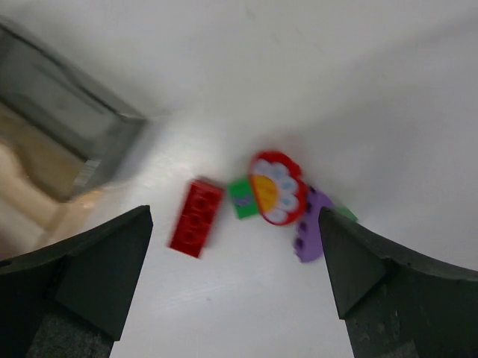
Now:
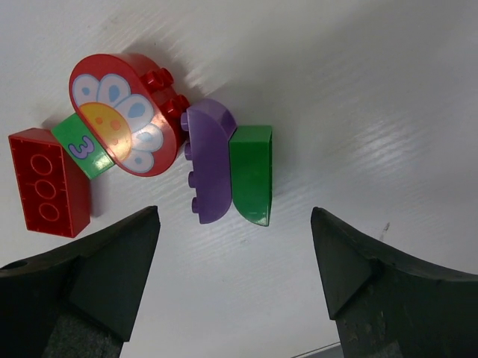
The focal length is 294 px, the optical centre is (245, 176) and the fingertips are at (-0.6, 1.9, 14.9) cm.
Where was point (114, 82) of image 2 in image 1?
[279, 167]
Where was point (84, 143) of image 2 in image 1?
[246, 198]
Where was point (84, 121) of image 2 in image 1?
[252, 185]
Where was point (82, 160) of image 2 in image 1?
[240, 208]
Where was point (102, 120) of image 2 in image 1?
[263, 186]
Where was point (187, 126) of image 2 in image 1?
[313, 200]
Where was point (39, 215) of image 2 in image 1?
[181, 237]
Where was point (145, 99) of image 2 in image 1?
[294, 180]
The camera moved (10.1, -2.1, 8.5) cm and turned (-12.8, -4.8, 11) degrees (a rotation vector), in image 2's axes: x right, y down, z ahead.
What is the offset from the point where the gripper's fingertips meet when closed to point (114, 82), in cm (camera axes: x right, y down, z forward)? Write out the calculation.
Match in image 1: (279, 167)
Lens distortion: small
Without the rotation = (279, 167) rotated by (12.8, 4.8, -11) degrees = (297, 90)
Parallax in x = 297 − 114 = 183 px
Pixels from centre = 297 − 245 = 52 px
Depth = (focal length × move right − pixels from centre × move ahead) / parallax = (294 × 10.1 − 52 × 8.5) / 183 = (2969.4 − 442) / 183 = 2527.4 / 183 = 13.8 cm
Right of the camera = (x − centre x) × depth / focal length = (114 − 245) × 13.8 / 294 = -6.1 cm
Down from the camera = (y − centre y) × depth / focal length = (82 − 176) × 13.8 / 294 = -4.4 cm
From the fingertips = (right, down, depth) − fingertips = (-6.1, -4.4, 13.8) − (-0.6, 1.9, 14.9) = (-5.5, -6.3, -1.1) cm
If I closed now, would that point be between the fingertips? no
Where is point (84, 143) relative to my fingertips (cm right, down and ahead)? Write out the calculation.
Match in image 1: (246, 198)
Lens distortion: small
Without the rotation = (246, 198) rotated by (12.8, 4.8, -11) degrees = (269, 129)
Parallax in x = 269 − 84 = 185 px
Pixels from centre = 269 − 245 = 24 px
Depth = (focal length × move right − pixels from centre × move ahead) / parallax = (294 × 10.1 − 24 × 8.5) / 185 = (2969.4 − 204) / 185 = 2765.4 / 185 = 14.9 cm
Right of the camera = (x − centre x) × depth / focal length = (84 − 245) × 14.9 / 294 = -8.2 cm
Down from the camera = (y − centre y) × depth / focal length = (143 − 176) × 14.9 / 294 = -1.7 cm
From the fingertips = (right, down, depth) − fingertips = (-8.2, -1.7, 14.9) − (-0.6, 1.9, 14.9) = (-7.6, -3.6, 0.0) cm
If I closed now, would that point be between the fingertips? no
